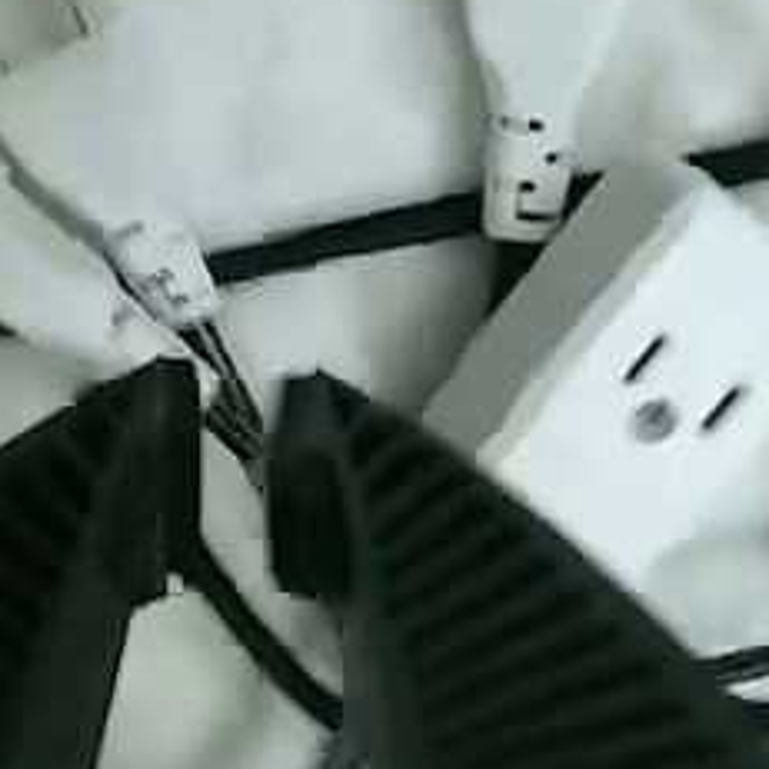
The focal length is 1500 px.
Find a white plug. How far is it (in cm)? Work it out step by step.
Pixel: (667, 334)
Opposite edges: (530, 273), (758, 450)
Apparent span = √((758 − 530)² + (450 − 273)²) = 289 px
Physical span ≈ 3.3 cm
Depth = focal length × physical span ÷ apparent span = 1500 × 3.3 ÷ 289 = 17.1 cm
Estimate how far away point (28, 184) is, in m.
0.197
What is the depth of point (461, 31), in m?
0.187
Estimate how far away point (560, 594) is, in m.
0.103
